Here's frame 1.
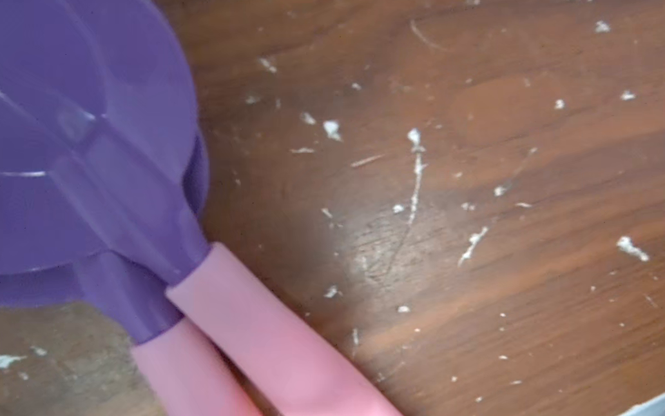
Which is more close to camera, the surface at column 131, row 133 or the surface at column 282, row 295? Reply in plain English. It looks like the surface at column 131, row 133 is nearer.
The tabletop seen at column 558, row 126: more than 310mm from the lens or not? no
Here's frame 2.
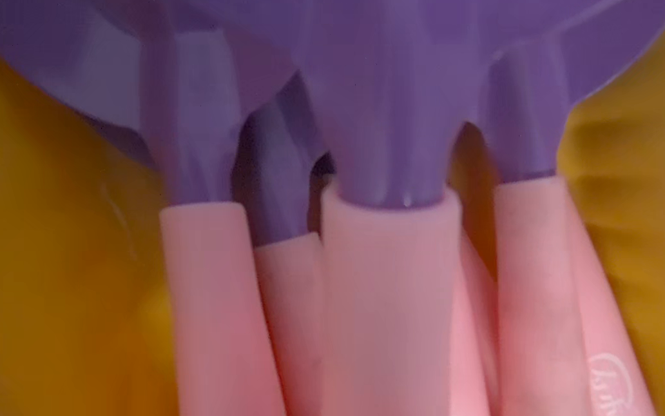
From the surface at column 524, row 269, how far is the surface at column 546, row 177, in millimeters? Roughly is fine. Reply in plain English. Around 21mm, point to point.
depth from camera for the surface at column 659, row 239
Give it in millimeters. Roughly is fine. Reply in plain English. Approximately 113mm.
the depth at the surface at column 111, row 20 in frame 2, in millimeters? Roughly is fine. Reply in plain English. I'd estimate 90mm.
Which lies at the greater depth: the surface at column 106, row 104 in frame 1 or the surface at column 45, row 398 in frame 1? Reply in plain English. Probably the surface at column 45, row 398 in frame 1.
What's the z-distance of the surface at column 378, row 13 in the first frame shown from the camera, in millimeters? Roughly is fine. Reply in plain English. The camera is 116mm from the surface at column 378, row 13 in the first frame shown.
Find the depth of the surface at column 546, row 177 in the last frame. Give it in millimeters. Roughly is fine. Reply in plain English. 100mm or so.
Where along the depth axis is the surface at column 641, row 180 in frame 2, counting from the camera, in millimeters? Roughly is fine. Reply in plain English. About 114mm from the camera.
